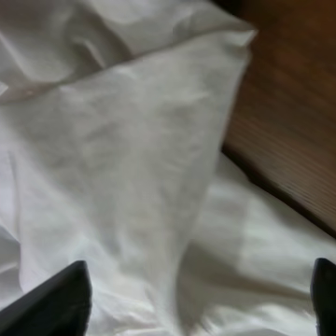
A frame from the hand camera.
The camera sees the white T-shirt at (110, 168) at a depth of 15.4 centimetres.
From the hand camera's perspective, the white T-shirt at (110, 168) is offset from the gripper centerline by 0.5 centimetres up.
The left/right displacement of the white T-shirt at (110, 168) relative to the tool tip is 4.6 centimetres left.
